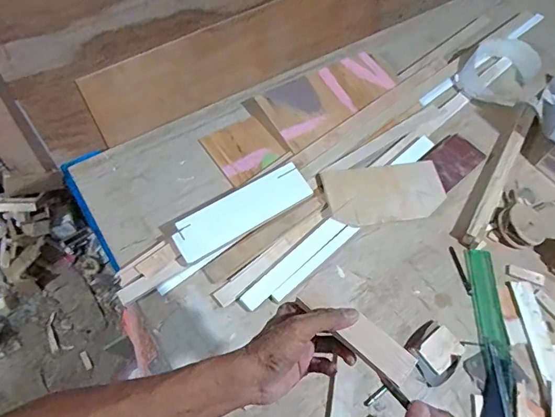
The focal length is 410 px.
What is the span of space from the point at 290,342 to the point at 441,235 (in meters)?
0.550

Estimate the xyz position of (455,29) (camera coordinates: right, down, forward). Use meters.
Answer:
(0.501, -0.503, 1.166)

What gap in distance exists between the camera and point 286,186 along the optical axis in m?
0.838

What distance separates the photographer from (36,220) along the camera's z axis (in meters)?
1.437

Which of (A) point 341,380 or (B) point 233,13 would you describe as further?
(B) point 233,13

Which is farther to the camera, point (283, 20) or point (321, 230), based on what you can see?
point (283, 20)

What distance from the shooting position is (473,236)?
80.8 cm

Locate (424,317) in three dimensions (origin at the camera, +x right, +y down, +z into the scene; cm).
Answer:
(27.2, 20.1, 76.6)

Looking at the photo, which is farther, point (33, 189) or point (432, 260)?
point (33, 189)

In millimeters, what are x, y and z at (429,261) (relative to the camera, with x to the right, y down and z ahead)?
(299, 105, 818)

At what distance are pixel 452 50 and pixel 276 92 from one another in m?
0.526

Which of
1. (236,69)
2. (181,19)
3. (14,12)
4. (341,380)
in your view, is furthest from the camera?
(236,69)

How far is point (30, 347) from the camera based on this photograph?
4.700ft

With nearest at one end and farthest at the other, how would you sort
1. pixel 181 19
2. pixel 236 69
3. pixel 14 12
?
pixel 14 12
pixel 181 19
pixel 236 69

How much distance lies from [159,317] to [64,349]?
0.904 metres

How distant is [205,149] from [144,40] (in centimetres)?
58.2

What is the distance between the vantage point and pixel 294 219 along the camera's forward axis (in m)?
0.823

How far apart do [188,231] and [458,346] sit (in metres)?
0.525

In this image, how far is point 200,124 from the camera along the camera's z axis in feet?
3.142

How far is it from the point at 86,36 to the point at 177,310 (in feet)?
2.867

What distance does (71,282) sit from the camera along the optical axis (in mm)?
1527

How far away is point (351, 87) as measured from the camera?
983 mm

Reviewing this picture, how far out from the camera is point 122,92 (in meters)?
1.326
